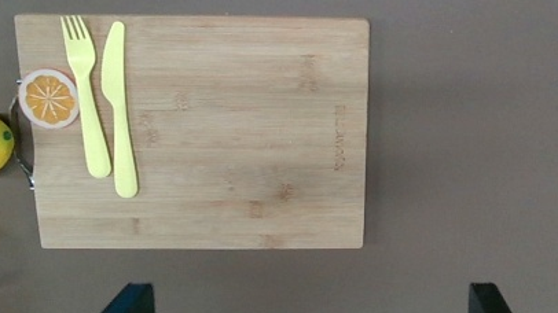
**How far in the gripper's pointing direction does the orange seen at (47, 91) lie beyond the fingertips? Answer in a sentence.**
The remaining forward travel before the fingers are even with the orange seen at (47, 91) is 33.6 cm.

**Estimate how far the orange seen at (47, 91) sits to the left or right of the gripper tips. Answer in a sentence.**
I need to move sideways to line up with the orange seen at (47, 91), and the move is 27.1 cm left.

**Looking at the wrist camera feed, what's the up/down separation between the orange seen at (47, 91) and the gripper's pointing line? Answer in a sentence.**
In end-effector coordinates, the vertical delta from the gripper's pointing axis to the orange seen at (47, 91) is 3.5 cm up.

